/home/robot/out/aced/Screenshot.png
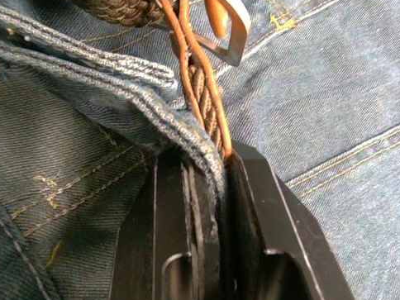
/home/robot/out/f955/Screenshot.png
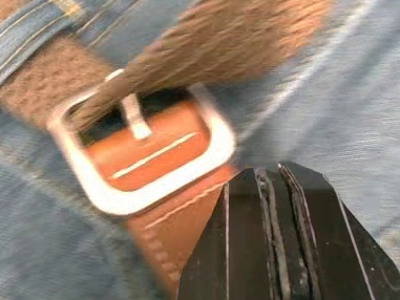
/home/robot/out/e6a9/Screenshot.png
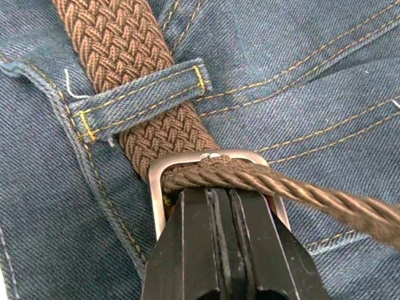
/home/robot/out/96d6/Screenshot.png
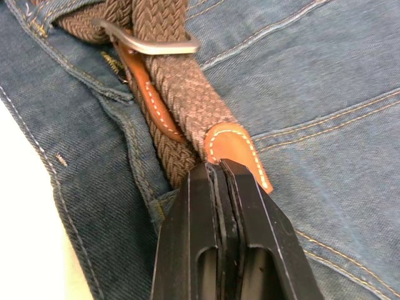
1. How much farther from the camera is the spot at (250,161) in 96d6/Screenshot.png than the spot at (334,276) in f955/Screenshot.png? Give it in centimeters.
4.4
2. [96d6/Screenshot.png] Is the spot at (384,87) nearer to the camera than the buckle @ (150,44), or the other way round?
buckle @ (150,44)
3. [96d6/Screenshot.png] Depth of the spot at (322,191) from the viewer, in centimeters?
13.3
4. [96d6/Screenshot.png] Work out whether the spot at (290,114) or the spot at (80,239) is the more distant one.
spot at (290,114)
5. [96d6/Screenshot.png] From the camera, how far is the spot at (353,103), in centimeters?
15.7
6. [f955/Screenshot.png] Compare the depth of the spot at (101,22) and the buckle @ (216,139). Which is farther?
spot at (101,22)
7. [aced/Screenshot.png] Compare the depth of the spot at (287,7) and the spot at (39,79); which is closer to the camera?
spot at (39,79)
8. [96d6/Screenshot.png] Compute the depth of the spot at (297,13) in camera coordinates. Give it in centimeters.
16.6
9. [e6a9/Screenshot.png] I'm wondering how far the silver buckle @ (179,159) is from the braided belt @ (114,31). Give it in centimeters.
4.9
